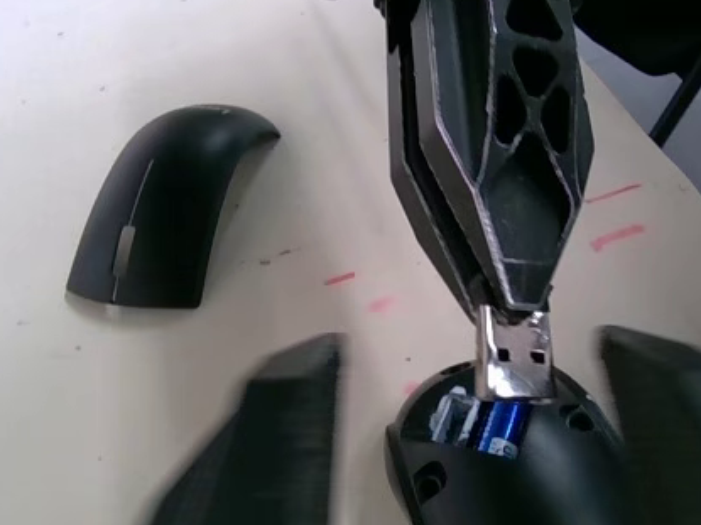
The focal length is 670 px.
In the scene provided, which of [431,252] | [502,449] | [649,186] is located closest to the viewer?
[431,252]

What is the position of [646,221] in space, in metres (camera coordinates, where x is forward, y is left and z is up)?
(0.234, -0.108, 0.015)

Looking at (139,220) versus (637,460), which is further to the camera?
(139,220)

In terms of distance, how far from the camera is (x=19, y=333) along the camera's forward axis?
0.269m

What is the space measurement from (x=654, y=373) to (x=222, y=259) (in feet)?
0.677

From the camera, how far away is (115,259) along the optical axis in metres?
0.254

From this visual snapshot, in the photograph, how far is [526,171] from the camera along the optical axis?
3.93 inches

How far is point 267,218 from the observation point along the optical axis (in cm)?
27.7

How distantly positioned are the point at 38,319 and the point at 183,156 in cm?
8.6

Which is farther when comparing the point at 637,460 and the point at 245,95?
the point at 245,95

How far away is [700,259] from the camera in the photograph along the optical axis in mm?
219

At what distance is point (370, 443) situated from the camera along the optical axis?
7.92 inches

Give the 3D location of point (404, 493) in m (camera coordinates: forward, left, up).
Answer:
(0.174, -0.015, -0.061)

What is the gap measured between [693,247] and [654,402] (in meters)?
0.169

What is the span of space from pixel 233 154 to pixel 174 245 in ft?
0.167

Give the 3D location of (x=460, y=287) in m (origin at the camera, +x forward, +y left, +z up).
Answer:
(0.107, -0.018, -0.004)

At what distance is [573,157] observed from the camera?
0.330 ft

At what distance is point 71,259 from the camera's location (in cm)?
29.2

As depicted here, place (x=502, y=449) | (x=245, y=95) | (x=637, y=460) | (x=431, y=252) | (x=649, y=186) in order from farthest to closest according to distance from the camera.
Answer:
1. (x=245, y=95)
2. (x=649, y=186)
3. (x=502, y=449)
4. (x=431, y=252)
5. (x=637, y=460)

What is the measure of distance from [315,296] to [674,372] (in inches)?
7.06

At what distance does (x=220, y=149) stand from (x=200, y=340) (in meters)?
0.081

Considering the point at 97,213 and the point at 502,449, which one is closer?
the point at 502,449

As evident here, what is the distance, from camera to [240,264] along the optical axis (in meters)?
0.263
